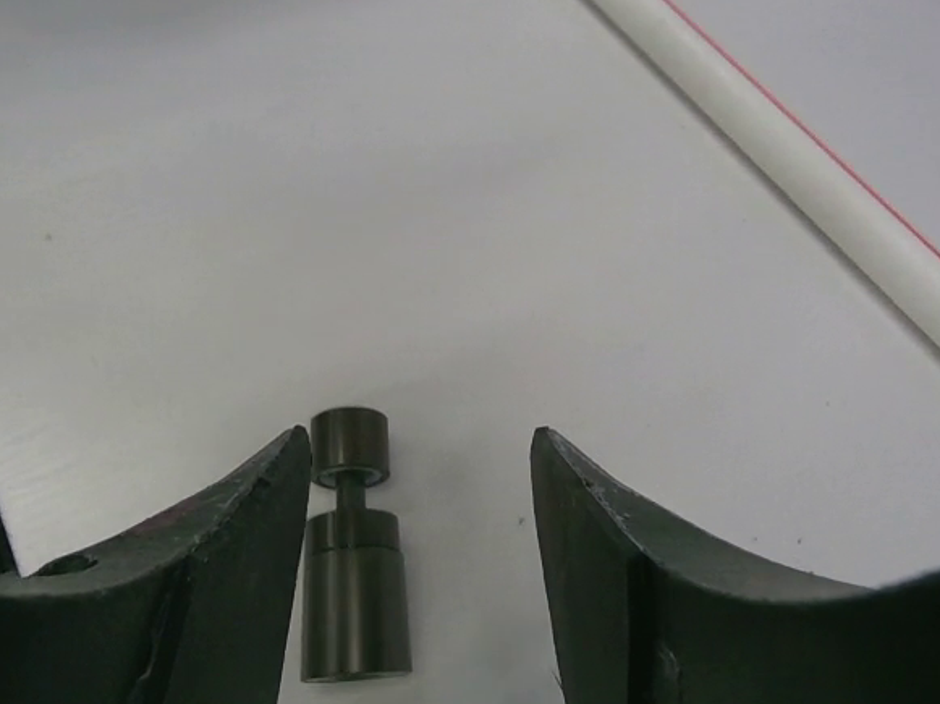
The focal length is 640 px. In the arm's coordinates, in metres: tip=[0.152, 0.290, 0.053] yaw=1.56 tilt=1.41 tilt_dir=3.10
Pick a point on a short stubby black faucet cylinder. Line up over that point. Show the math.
Short stubby black faucet cylinder: at (355, 596)
Where the gripper would land: (398, 510)
Error right in the image: about -0.013 m
Error up in the image: about -0.030 m
Image right, in the arm's axes = (cos(yaw), sin(yaw)) = (cos(1.56), sin(1.56)) = (0.011, 1.000)
Image up, in the arm's axes = (-sin(yaw), cos(yaw)) = (-1.000, 0.011)
Move = error right * image right + error up * image up = -0.013 * (0.011, 1.000) + (-0.030) * (-1.000, 0.011) = (0.030, -0.013) m
Goal = tip + move = (0.152, 0.290) + (0.030, -0.013) = (0.182, 0.277) m
Distance to move = sqrt(0.030^2 + (-0.013)^2) = 0.033 m
Already lined up (within 0.02 m)? 0.033 >= 0.02, so no
